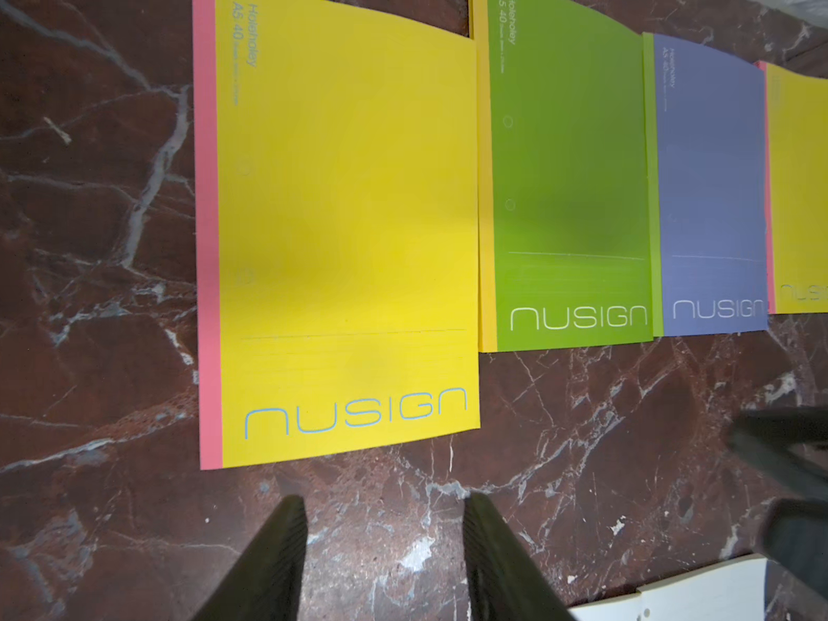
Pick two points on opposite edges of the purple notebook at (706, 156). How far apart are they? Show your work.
True size ≈ 21.1 cm
Opposite edges: (703, 46), (713, 333)
Size in pixels = √((713 - 703)² + (333 - 46)²) = 287 px
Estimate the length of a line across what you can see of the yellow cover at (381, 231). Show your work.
True size ≈ 13.8 cm
Opposite edges: (219, 233), (477, 230)
Size in pixels = √((477 - 219)² + (233 - 230)²) = 258 px
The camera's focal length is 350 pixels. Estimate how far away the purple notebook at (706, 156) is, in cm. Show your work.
Depth = focal length × true size / size in pixels = 350 × 21.1 / 287 = 25.7 cm
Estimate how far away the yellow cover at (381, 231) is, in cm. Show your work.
Depth = focal length × true size / size in pixels = 350 × 13.8 / 258 = 18.7 cm
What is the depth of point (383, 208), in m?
0.189
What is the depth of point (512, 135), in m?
0.216
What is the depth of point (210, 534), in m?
0.163
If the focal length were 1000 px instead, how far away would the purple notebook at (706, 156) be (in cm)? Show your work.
Depth = focal length × true size / size in pixels = 1000 × 21.1 / 287 = 73.5 cm
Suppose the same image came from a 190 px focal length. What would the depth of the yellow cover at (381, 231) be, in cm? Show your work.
Depth = focal length × true size / size in pixels = 190 × 13.8 / 258 = 10.2 cm
